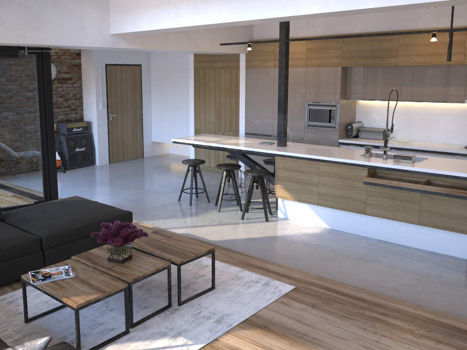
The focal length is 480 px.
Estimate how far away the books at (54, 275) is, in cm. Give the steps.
Edge pixels: (29, 278), (72, 270)
True size ≈ 29.7 cm
Apparent size = √((72 - 29)² + (278 - 270)²) = 44 px
Distance from the camera = focal length · true size / apparent size = 480 · 29.7 / 44 = 324.0 cm
